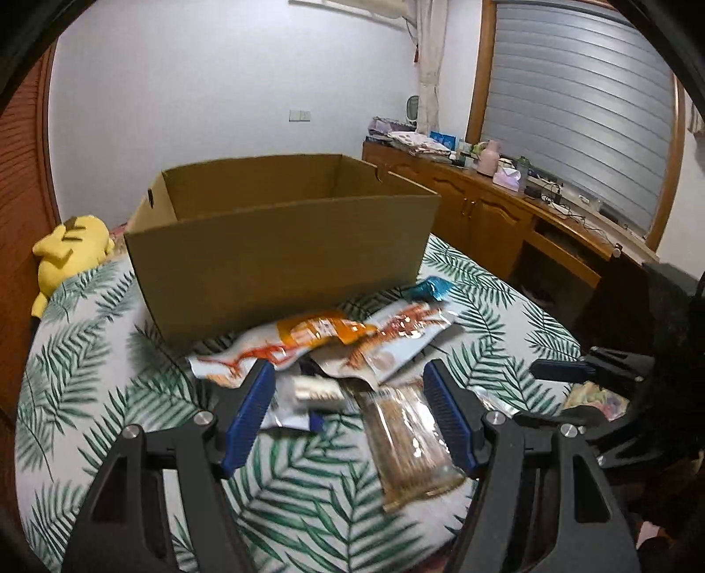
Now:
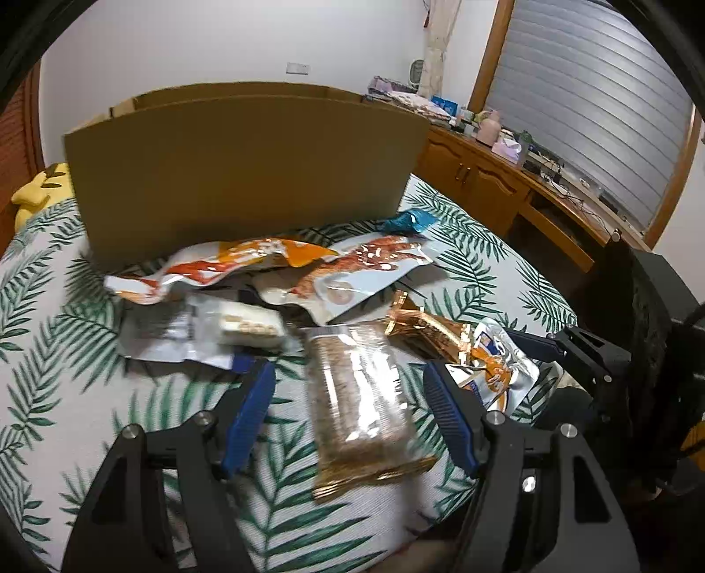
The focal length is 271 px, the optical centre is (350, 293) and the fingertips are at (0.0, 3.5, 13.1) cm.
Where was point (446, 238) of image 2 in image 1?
[460, 295]
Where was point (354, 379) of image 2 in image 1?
[405, 427]
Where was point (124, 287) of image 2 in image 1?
[208, 371]
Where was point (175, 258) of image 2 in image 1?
[243, 340]
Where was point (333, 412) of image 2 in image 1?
[393, 452]
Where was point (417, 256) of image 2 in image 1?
[439, 321]
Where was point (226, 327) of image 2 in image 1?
[300, 397]
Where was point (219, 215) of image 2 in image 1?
[272, 299]
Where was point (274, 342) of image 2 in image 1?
[337, 404]
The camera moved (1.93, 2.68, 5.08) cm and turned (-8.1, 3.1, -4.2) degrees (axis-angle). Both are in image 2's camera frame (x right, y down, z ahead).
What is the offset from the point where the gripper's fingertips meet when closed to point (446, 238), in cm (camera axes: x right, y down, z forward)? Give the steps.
In image 1: (460, 295)
Lens distortion: too large to triangulate
Estimated depth ≈ 29.8 cm
Right of the camera ≈ 11.2 cm
Down from the camera ≈ -6.4 cm
Offset = (right, down, depth) − fingertips = (11.2, -6.4, 29.8) − (0.0, 3.5, 13.1) = (11.2, -9.9, 16.7) cm
Is that point where the fingertips would close? no
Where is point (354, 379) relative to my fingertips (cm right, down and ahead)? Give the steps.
In image 1: (405, 427)
Lens distortion: too large to triangulate
Estimated depth ≈ 13.1 cm
Right of the camera = (x − centre x) × depth ÷ focal length = (354 − 350) × 13.1 ÷ 271 = 0.2 cm
Down from the camera = (y − centre y) × depth ÷ focal length = (379 − 293) × 13.1 ÷ 271 = 4.2 cm
Offset = (right, down, depth) − fingertips = (0.2, 4.2, 13.1) − (0.0, 3.5, 13.1) = (0.2, 0.7, 0.0) cm
Is that point where the fingertips would close? yes
